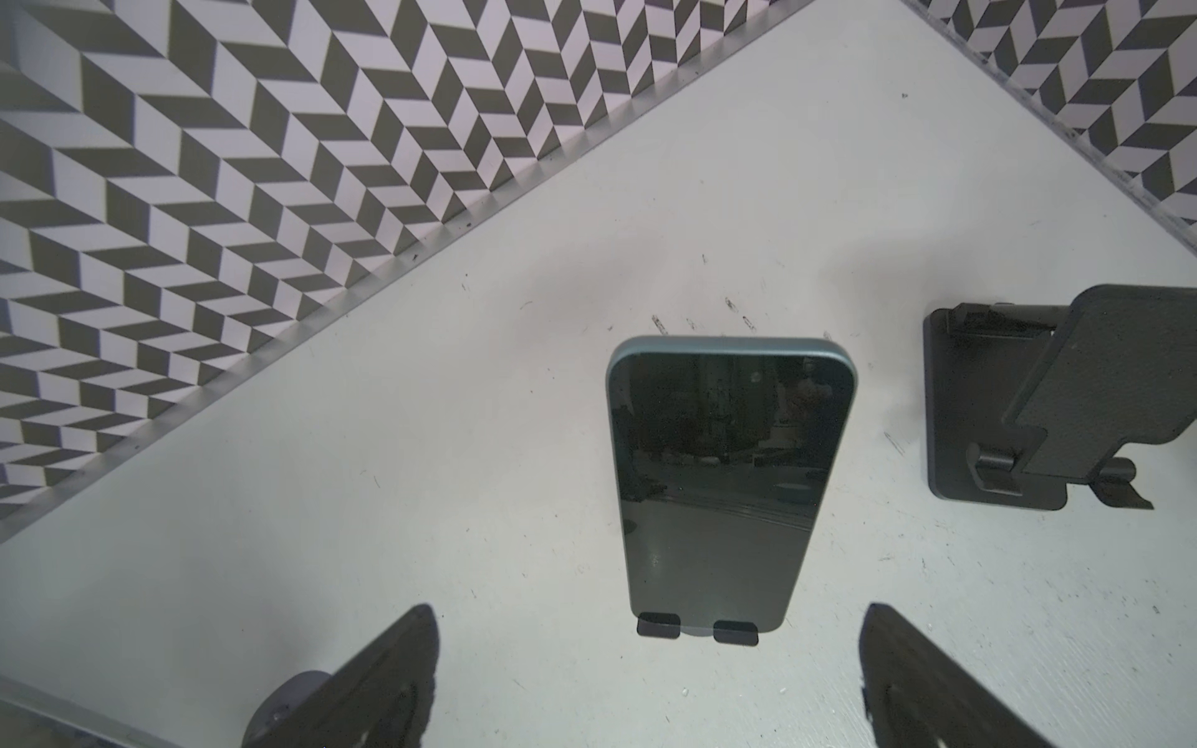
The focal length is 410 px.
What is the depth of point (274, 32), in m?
0.224
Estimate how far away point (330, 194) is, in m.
0.299
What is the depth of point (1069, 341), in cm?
16.6
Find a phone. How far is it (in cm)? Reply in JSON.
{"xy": [729, 411], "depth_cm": 11.9}
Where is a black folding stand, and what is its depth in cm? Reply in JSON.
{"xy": [1049, 383], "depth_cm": 17.7}
